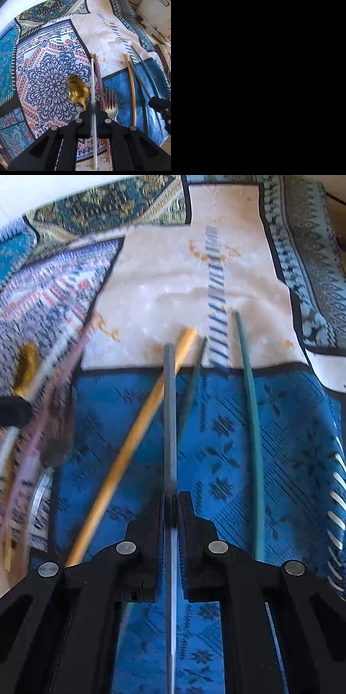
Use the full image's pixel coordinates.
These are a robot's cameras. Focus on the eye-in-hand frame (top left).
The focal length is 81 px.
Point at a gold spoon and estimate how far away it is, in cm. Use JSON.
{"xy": [77, 90], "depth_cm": 12.3}
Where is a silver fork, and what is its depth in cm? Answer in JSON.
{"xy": [111, 104], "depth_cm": 14.0}
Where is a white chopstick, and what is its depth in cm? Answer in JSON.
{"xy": [92, 81], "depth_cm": 12.8}
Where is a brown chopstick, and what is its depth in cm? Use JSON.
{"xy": [99, 79], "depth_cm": 14.3}
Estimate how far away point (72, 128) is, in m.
0.065
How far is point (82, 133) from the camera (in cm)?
6.5
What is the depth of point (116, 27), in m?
0.177
